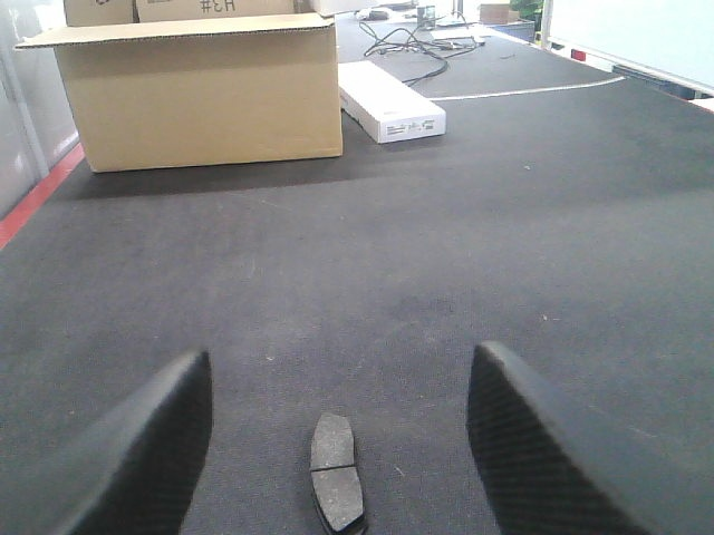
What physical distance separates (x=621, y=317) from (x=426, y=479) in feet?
0.926

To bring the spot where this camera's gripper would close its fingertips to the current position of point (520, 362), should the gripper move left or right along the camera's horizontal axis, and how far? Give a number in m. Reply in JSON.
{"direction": "right", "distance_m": 0.033}

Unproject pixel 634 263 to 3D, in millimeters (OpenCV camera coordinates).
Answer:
(332, 23, 638)

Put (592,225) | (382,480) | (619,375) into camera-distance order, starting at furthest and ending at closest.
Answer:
(592,225) > (619,375) > (382,480)

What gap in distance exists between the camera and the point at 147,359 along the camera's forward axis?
1.754ft

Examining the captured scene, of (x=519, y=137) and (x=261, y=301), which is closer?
(x=261, y=301)

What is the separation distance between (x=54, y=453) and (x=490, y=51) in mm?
1721

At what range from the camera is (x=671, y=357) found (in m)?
0.497

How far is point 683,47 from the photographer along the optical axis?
4.062 ft

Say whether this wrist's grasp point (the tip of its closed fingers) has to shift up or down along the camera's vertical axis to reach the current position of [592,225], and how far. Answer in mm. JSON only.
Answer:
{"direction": "up", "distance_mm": 53}

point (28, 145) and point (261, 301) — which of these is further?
point (28, 145)

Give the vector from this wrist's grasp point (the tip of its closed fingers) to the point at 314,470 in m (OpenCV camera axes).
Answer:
(-0.022, 0.133, 0.277)

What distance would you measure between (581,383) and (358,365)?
19.3 centimetres

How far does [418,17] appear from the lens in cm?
243.0

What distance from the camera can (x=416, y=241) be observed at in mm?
714

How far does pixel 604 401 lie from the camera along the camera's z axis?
0.457 m

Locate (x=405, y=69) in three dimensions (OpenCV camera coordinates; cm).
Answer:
(17.9, -51.6, 163.9)

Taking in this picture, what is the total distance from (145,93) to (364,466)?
75.3 cm

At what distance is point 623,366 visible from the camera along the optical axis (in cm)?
49.2

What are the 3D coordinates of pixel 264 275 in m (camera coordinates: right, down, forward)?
(-0.096, 0.039, 0.661)

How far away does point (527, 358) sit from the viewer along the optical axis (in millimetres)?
506

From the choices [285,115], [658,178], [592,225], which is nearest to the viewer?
[592,225]

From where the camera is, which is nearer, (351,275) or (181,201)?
(351,275)

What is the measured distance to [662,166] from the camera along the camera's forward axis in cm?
88.7

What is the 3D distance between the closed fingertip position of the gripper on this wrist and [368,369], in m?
0.394

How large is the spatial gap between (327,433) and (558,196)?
0.548 m

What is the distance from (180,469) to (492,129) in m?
1.085
